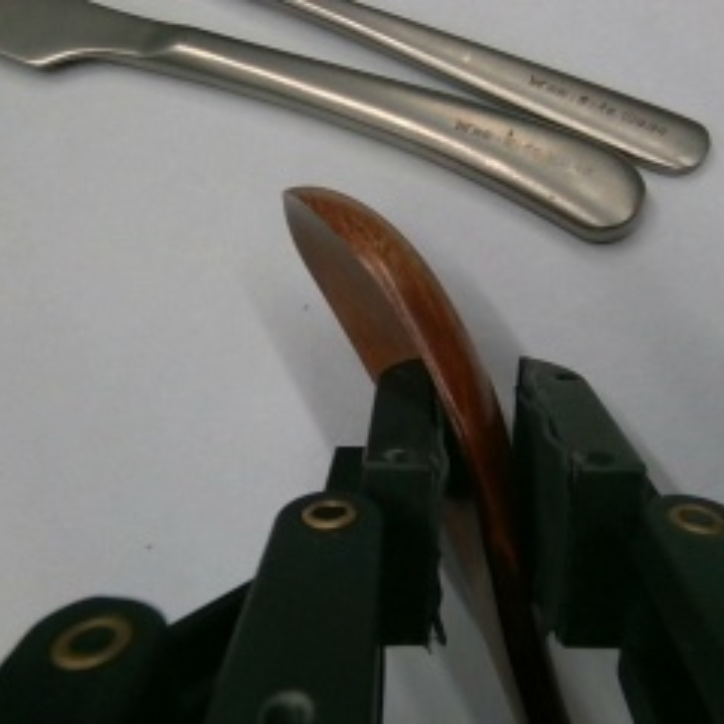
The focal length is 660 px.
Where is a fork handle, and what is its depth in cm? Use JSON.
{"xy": [526, 82], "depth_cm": 13.5}
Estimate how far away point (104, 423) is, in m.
0.122
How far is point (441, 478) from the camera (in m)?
0.073
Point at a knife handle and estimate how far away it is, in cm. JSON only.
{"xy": [375, 104], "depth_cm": 13.6}
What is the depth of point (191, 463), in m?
0.118
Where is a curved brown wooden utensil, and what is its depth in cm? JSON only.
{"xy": [375, 279], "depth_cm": 8.8}
